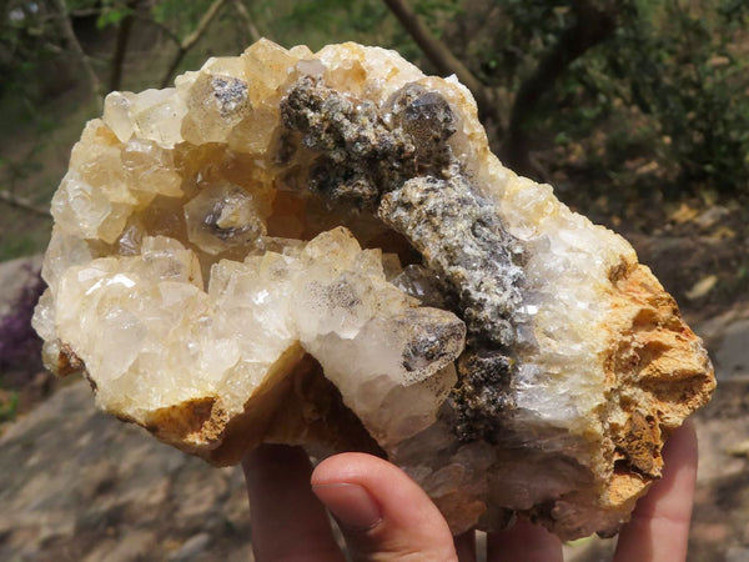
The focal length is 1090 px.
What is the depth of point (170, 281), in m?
0.203
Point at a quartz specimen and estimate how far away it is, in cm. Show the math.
Pixel: (363, 290)
Endpoints: (69, 175), (683, 415)
Size in pixels = sqrt((683 - 69)^2 + (415 - 175)^2) = 659 px
Actual size ≈ 12.5 cm
Depth = focal length * actual size / size in pixels = 1090 * 12.5 / 659 = 20.7 cm
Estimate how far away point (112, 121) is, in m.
0.216
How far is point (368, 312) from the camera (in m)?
0.196
